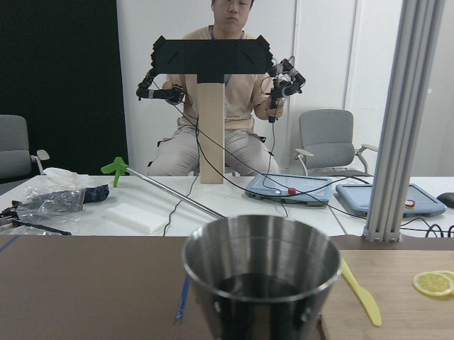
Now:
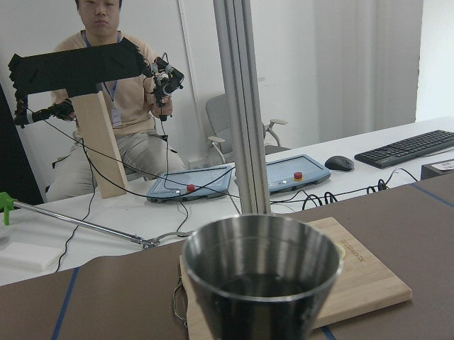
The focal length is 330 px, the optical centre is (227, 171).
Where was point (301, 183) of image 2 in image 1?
[413, 212]
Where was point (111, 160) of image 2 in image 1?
[218, 148]
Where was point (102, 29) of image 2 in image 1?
[231, 26]
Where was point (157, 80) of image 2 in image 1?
[276, 81]
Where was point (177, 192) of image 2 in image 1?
[277, 192]
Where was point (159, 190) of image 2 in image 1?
[258, 187]
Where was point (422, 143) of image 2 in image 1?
out of view
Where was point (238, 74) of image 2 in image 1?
[408, 81]
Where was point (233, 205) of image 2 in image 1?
[333, 218]
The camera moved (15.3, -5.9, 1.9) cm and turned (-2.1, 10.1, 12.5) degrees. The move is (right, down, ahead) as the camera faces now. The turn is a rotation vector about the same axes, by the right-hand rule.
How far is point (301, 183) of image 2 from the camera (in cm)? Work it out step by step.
Match in image 1: (413, 212)
Lens distortion: small
Without the rotation = (413, 212) rotated by (2.1, -10.1, -12.5) degrees = (345, 165)
Disparity in x = 345 - 301 = 44 px
Pixels from centre = 345 - 227 = 118 px
Depth = (focal length * move right - pixels from centre * move ahead) / disparity = (330 * 15.3 - 118 * 1.9) / 44 = (5049 - 224.2) / 44 = 4824.8 / 44 = 109.7 cm
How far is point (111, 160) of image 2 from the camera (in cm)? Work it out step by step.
Match in image 1: (218, 148)
Lens distortion: small
Without the rotation = (218, 148) rotated by (2.1, -10.1, -12.5) degrees = (153, 144)
Disparity in x = 153 - 111 = 42 px
Pixels from centre = 153 - 227 = -74 px
Depth = (focal length * move right - pixels from centre * move ahead) / disparity = (330 * 15.3 - (-74) * 1.9) / 42 = (5049 - (-140.6)) / 42 = 5189.6 / 42 = 123.6 cm
